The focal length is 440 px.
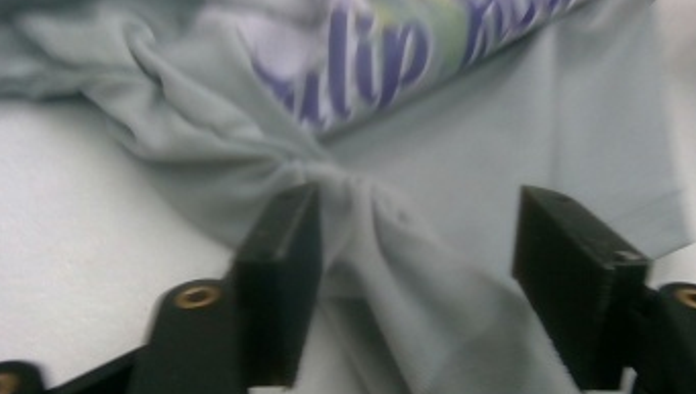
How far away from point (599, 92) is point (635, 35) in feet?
0.17

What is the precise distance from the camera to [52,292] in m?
0.12

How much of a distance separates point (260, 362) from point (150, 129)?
7.3cm

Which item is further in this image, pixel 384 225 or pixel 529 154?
pixel 529 154

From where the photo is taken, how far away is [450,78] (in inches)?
7.04

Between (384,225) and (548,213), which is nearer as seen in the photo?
(548,213)

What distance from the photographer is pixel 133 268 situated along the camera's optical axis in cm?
12.1

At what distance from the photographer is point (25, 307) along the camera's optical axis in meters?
0.11

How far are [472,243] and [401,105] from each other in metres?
0.06

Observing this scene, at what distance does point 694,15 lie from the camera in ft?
0.77

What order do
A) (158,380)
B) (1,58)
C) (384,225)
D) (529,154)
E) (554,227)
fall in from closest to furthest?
(158,380) < (554,227) < (384,225) < (1,58) < (529,154)

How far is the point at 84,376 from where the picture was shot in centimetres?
6.4

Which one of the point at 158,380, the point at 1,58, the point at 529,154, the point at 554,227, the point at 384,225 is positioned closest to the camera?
the point at 158,380

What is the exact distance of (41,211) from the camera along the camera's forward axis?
126 mm

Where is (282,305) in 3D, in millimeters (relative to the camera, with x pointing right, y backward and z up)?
(-11, -73, -18)

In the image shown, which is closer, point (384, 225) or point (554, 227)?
point (554, 227)

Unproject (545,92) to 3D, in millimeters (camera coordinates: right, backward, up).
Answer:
(82, -178, 43)

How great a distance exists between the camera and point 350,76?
153 millimetres

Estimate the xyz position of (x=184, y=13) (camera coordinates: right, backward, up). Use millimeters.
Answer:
(-60, -168, 68)

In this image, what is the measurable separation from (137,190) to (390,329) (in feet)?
0.27

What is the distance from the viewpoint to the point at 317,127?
0.14m

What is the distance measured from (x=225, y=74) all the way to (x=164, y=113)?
2.1 centimetres

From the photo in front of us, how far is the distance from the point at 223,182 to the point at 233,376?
0.220ft
